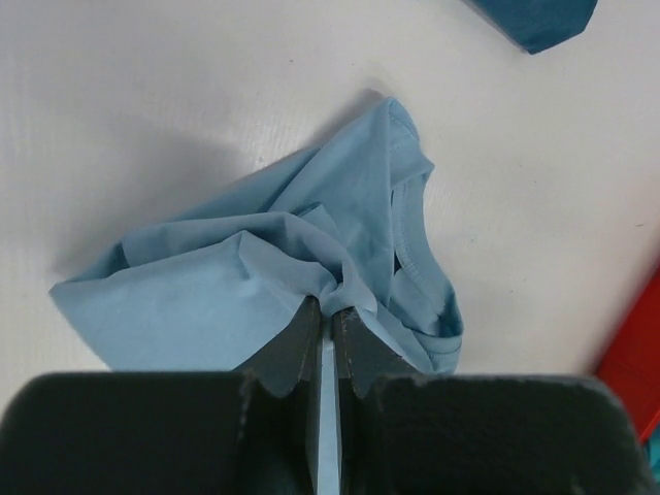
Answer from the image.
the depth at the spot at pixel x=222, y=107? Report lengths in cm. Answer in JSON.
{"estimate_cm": 22.8}
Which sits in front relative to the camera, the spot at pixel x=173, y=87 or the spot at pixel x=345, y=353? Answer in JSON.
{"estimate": "spot at pixel x=345, y=353"}
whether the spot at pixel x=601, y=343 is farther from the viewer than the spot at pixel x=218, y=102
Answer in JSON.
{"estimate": true}
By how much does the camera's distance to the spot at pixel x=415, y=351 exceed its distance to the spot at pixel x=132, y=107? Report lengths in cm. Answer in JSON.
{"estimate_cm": 10.9}
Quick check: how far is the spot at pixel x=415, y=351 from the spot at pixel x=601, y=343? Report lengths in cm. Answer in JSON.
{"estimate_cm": 26.3}
